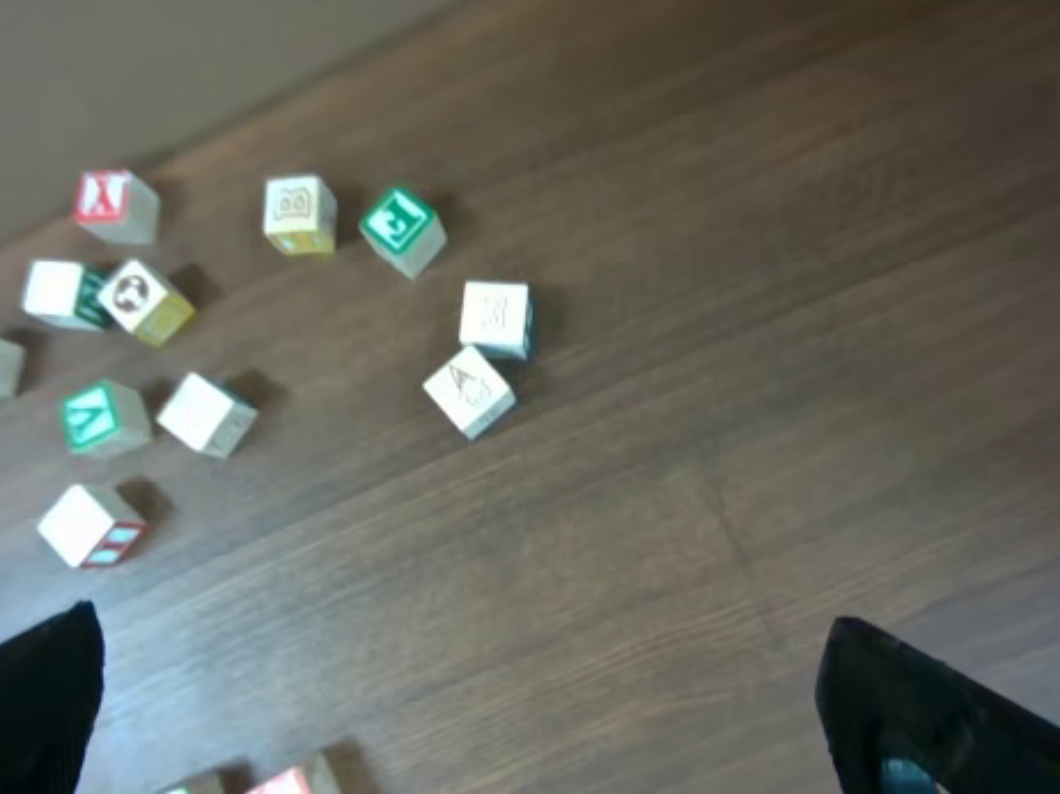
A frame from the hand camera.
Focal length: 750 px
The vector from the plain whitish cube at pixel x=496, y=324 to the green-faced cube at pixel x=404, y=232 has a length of 6.7 centimeters.
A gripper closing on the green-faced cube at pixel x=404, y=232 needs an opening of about 3.8 centimeters.
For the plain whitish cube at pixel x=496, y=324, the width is 3.3 centimeters.
